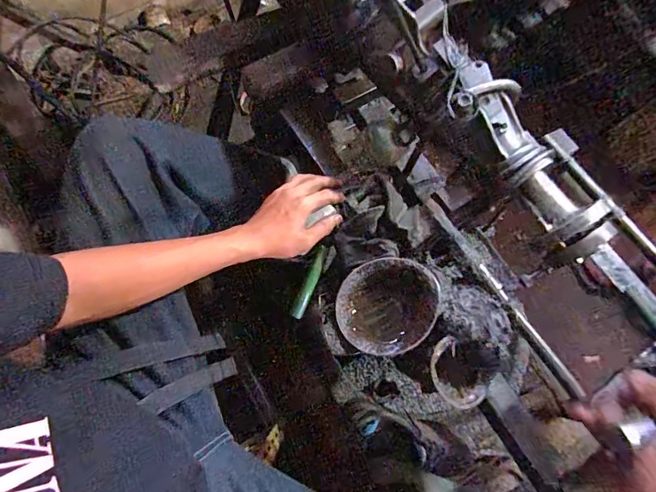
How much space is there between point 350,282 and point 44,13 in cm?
142.4

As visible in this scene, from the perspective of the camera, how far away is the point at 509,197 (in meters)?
0.52

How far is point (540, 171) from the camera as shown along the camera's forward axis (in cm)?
49.8

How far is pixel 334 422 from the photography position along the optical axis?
802mm

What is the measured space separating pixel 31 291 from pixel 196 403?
22.0cm

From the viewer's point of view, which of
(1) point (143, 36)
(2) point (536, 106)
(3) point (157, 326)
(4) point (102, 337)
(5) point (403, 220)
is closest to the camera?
(4) point (102, 337)

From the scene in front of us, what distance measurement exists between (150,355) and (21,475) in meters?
0.21

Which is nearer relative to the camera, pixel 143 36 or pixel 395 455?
pixel 395 455

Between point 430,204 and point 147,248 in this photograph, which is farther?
point 430,204

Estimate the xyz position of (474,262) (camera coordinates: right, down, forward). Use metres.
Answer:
(0.176, 0.021, 0.513)

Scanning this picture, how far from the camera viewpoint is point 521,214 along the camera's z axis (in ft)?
1.73

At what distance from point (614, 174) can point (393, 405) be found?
946mm

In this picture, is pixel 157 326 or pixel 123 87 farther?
pixel 123 87

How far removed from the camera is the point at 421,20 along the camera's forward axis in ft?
1.67

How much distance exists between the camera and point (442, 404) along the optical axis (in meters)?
0.98

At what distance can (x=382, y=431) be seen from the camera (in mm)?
765

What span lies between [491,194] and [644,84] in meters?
1.17

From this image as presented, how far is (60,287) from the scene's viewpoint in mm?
351

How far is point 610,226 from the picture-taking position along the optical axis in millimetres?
476

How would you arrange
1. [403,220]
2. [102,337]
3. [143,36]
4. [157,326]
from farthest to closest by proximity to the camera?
1. [143,36]
2. [403,220]
3. [157,326]
4. [102,337]

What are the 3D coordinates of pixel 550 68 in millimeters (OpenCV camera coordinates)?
(757, -611, 1476)

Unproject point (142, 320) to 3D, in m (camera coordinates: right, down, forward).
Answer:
(-0.225, 0.090, 0.464)

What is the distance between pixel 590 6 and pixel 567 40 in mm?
103
